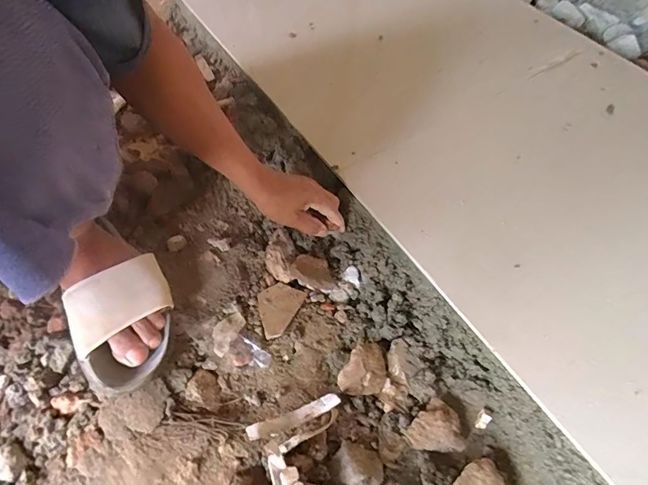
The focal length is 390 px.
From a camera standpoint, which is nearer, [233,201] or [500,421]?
[500,421]

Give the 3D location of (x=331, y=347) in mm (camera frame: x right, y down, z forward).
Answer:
(9, 131, 484)

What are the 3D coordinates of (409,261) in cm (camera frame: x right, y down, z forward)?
(10.9, 2.5, 50.4)

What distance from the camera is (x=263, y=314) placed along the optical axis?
19.77 inches

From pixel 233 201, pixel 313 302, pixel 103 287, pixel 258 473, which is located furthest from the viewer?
pixel 233 201

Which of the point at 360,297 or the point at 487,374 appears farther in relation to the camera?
the point at 360,297

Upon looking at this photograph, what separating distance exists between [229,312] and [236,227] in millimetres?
127

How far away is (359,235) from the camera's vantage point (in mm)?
531

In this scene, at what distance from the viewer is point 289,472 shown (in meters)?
0.38

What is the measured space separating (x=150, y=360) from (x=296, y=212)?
0.24m

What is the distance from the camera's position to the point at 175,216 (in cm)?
56.5

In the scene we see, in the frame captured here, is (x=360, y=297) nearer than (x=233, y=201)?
Yes

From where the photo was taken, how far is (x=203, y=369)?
461 mm

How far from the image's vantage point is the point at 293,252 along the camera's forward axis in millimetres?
556

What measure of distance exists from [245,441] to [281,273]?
8.25 inches

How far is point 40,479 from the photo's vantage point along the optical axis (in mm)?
404

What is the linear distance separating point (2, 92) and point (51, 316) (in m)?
0.41

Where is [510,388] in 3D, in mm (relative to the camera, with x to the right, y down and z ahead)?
(202, 159, 425)

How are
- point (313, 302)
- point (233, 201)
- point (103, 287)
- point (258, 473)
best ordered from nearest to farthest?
point (258, 473)
point (103, 287)
point (313, 302)
point (233, 201)

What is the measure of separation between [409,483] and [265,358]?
20.7 cm

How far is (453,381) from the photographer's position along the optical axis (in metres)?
0.45

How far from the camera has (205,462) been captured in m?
0.40

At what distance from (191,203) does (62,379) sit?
0.28 metres
